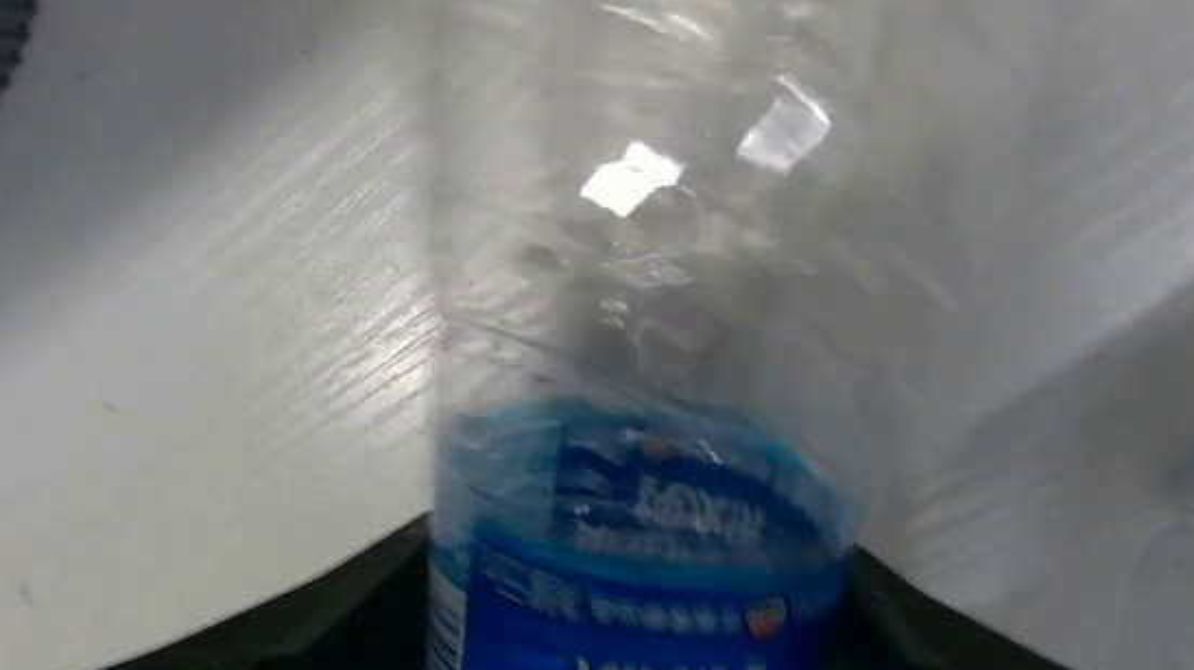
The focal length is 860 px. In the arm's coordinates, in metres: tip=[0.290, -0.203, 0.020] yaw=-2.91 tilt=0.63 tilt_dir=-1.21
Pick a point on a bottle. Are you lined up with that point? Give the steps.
Bottle: pixel (669, 112)
Where the gripper would land if it went straight down: (626, 538)
Error right in the image ≈ 0.006 m
Error up in the image ≈ 0.070 m
Image right, in the arm's axes = (cos(yaw), sin(yaw)) = (cos(-2.91), sin(-2.91)) = (-0.973, -0.230)
Image up, in the arm's axes = (-sin(yaw), cos(yaw)) = (0.230, -0.973)
Move = error right × image right + error up × image up = 0.006 × (-0.973, -0.230) + 0.070 × (0.230, -0.973) = (0.010, -0.069) m
Target = tip + move = (0.290, -0.203) + (0.010, -0.069) = (0.300, -0.272) m
Distance to move = √(0.010² + (-0.069)²) = 0.070 m
Lined up (within 0.02 m)? 0.070 ≥ 0.02, so no
